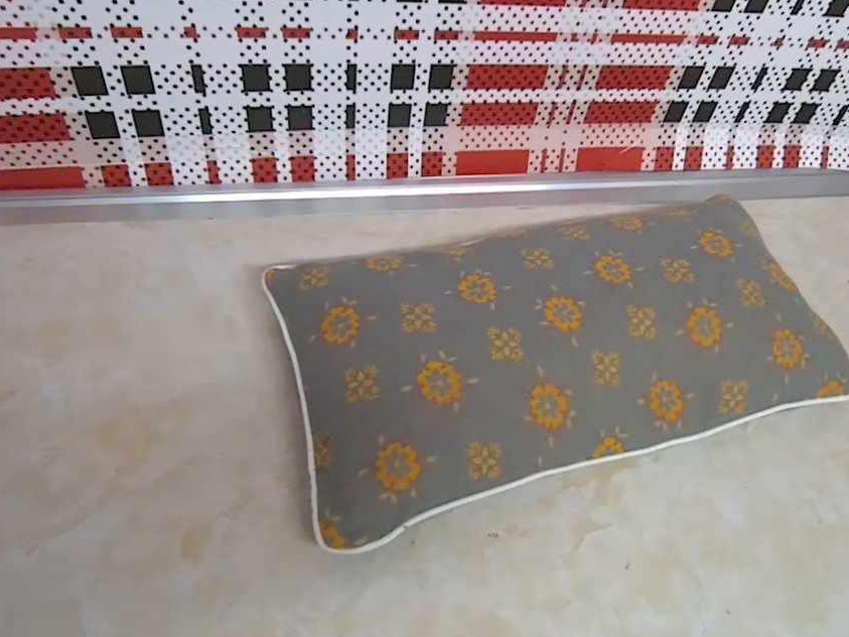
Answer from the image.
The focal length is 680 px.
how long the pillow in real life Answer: 13 inches.
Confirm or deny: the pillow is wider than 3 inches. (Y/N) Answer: Y.
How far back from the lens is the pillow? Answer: 15 inches.
